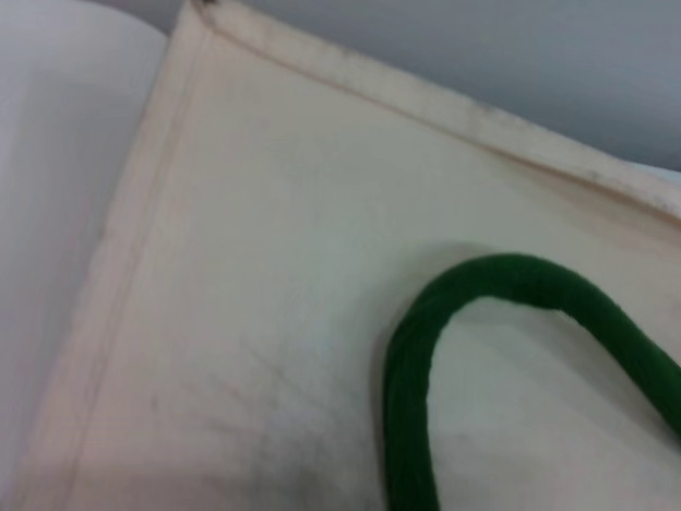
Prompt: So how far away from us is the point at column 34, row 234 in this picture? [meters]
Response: 0.215 m

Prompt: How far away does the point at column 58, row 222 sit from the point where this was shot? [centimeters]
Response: 21.9 cm

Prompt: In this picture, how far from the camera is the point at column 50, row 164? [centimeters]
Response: 22.4 cm

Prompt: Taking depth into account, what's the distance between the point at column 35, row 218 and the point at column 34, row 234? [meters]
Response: 0.005 m

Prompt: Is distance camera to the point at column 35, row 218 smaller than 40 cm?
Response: yes

